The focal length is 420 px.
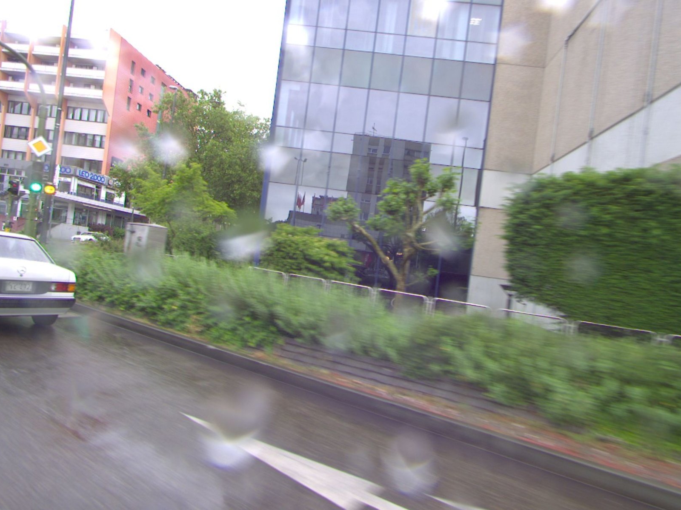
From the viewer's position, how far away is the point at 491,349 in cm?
525

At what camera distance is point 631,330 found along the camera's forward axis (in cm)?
773

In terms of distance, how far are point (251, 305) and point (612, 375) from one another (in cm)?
487

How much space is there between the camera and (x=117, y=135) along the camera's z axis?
66.3 metres

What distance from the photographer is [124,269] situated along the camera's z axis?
29.3 feet

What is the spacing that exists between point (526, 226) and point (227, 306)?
6.29 meters

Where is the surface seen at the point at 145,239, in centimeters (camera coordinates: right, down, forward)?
(-462, -35, 1011)

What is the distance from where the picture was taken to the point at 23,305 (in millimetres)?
5534

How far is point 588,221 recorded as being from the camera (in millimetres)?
8149

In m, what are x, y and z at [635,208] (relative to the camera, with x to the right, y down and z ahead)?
(5.55, -0.85, 7.78)

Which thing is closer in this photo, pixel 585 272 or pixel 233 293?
pixel 233 293

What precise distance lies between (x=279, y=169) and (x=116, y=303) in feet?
41.7

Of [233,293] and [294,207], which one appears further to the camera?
[294,207]

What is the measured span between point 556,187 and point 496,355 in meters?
5.09

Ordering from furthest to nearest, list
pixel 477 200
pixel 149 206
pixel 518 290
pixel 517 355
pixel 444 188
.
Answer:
1. pixel 477 200
2. pixel 149 206
3. pixel 444 188
4. pixel 518 290
5. pixel 517 355

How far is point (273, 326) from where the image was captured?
6.51 meters

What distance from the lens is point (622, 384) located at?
14.2 ft

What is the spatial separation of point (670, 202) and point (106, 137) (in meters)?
71.9

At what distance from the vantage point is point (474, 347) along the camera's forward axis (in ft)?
17.1

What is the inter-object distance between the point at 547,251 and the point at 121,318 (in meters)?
8.32

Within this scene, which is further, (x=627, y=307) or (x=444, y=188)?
(x=444, y=188)

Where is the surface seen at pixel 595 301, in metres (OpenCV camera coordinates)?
(4.99, 0.88, 8.08)

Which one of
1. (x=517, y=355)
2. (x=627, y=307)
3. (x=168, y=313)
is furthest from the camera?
(x=627, y=307)
